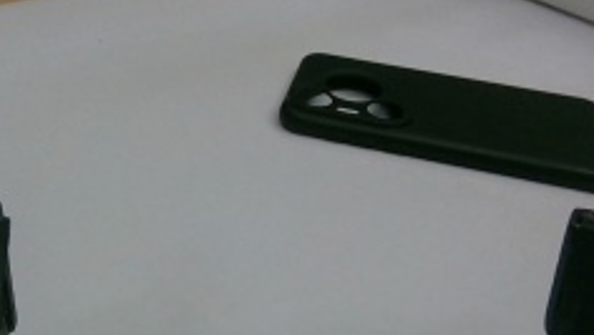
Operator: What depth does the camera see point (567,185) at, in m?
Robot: 0.267
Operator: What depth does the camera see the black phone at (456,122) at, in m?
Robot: 0.285
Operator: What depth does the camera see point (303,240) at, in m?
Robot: 0.218
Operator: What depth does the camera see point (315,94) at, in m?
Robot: 0.292
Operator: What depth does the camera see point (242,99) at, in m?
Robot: 0.301
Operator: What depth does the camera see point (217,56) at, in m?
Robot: 0.338
